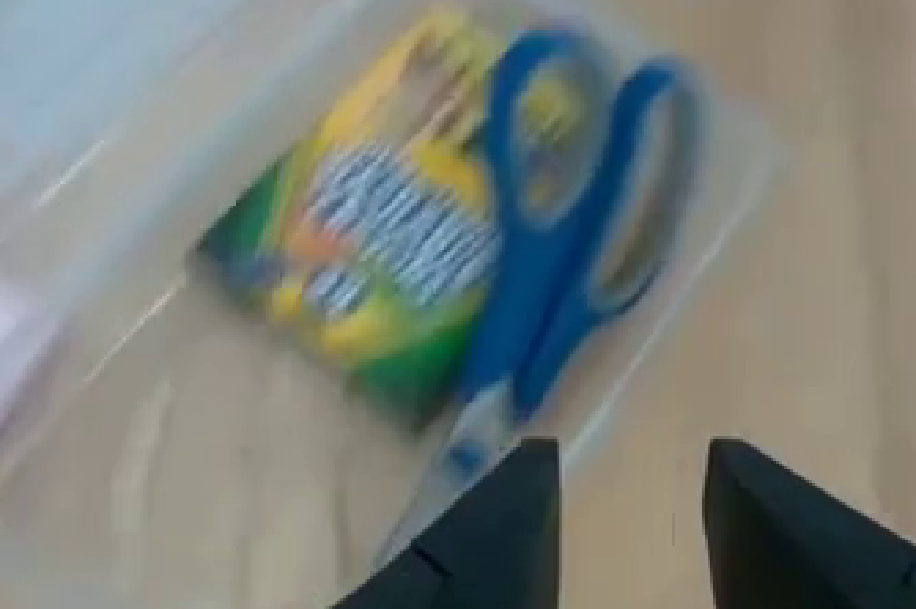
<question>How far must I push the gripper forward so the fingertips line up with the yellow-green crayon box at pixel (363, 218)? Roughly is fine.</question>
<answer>~14 centimeters</answer>
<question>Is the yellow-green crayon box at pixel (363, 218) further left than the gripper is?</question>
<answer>yes</answer>
